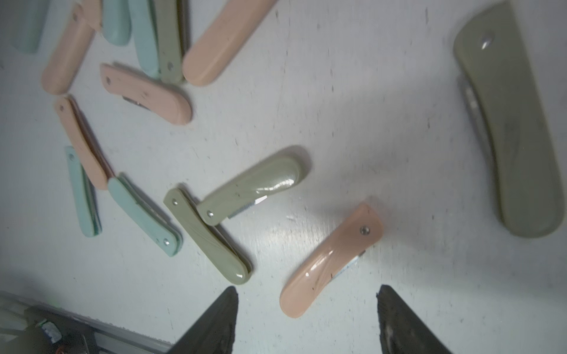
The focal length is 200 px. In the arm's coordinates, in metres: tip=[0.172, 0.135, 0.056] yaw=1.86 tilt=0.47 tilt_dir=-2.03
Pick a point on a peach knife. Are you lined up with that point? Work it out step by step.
Peach knife: at (331, 260)
Going straight down, the gripper lands at: (317, 257)
Gap right in the image ≈ 0.009 m
Gap up in the image ≈ 0.001 m
Image right, in the arm's axes = (cos(yaw), sin(yaw)) = (cos(1.86), sin(1.86)) = (-0.285, 0.958)
Image up, in the arm's axes = (-sin(yaw), cos(yaw)) = (-0.958, -0.285)
Move = gap right × image right + gap up × image up = 0.009 × (-0.285, 0.958) + 0.001 × (-0.958, -0.285) = (-0.004, 0.008) m
Target = tip + move = (0.172, 0.135) + (-0.004, 0.008) = (0.168, 0.143) m
Length of the move = √((-0.004)² + 0.008²) = 0.009 m
Lined up (within 0.02 m)? 0.009 < 0.02, so yes
